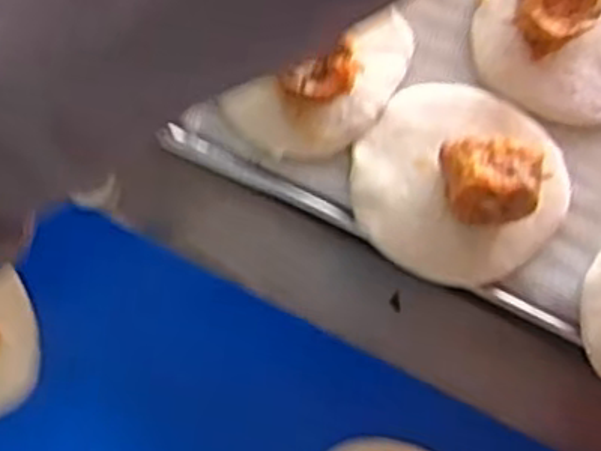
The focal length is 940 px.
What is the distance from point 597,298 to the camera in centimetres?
45.8

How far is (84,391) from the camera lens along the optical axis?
49.0 centimetres

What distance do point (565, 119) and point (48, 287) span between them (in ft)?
0.898

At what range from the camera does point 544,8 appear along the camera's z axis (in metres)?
0.447

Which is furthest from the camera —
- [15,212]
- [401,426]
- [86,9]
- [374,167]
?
[401,426]

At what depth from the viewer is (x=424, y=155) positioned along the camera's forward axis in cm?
45.5

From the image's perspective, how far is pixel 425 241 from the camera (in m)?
0.450

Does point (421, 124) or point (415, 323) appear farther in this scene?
point (415, 323)

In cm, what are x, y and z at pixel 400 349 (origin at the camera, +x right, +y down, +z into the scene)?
(5.1, 6.4, 50.7)

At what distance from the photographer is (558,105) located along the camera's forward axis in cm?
46.9

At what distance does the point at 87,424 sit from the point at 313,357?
12.3 cm

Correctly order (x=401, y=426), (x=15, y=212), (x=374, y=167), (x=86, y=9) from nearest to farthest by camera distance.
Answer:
(x=86, y=9)
(x=15, y=212)
(x=374, y=167)
(x=401, y=426)

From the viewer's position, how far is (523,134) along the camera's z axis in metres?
0.466

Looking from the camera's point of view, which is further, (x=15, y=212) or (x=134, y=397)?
(x=134, y=397)

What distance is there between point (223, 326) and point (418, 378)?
105 millimetres

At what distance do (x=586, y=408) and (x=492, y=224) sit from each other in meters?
0.128

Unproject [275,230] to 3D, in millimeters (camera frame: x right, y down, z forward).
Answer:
(-14, 3, 509)

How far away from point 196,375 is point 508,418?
0.164 metres

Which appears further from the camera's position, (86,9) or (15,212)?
(15,212)

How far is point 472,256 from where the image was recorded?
45.1 centimetres

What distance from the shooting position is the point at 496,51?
469mm

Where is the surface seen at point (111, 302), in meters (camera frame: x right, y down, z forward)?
(-0.100, 0.041, 0.492)

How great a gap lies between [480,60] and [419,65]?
0.099ft
